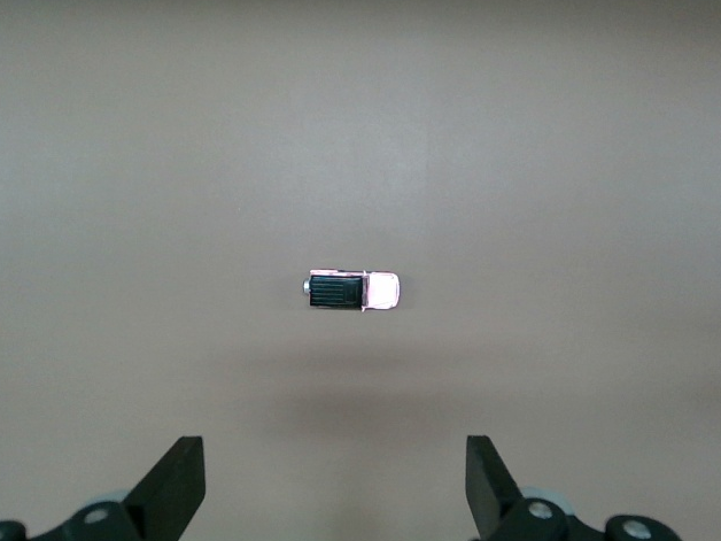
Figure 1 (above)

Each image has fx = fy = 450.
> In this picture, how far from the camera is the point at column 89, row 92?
Maybe 630 millimetres.
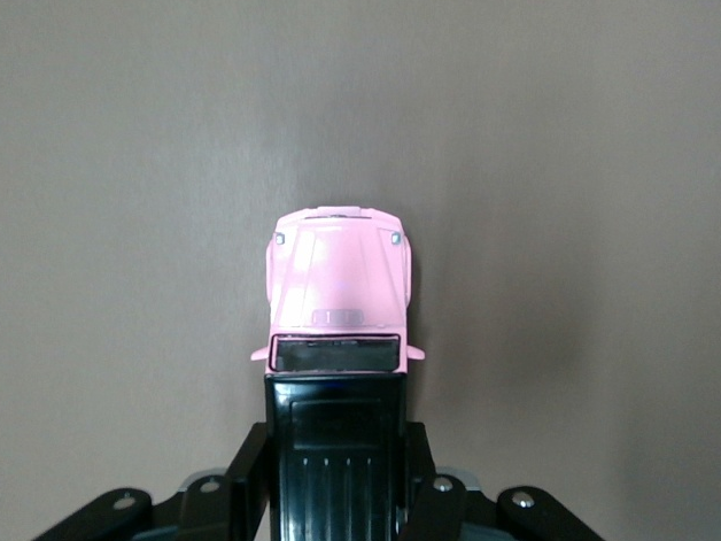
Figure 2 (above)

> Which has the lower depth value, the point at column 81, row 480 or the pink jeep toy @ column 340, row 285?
That's the pink jeep toy @ column 340, row 285.
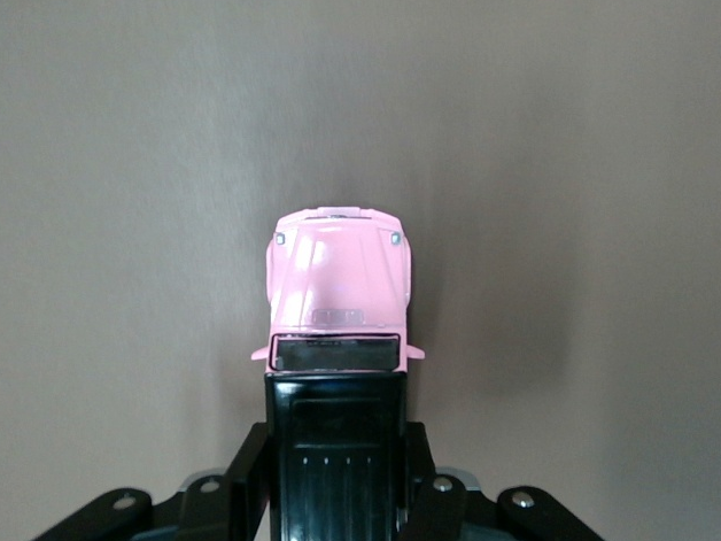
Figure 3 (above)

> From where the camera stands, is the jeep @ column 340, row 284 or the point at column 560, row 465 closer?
The jeep @ column 340, row 284 is nearer the lens.
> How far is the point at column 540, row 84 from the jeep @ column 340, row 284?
107 millimetres or so.
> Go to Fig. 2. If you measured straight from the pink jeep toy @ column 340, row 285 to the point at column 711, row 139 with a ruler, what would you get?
Best guess: 169 millimetres.
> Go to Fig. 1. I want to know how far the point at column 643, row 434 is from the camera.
Roughly 638 millimetres from the viewpoint.
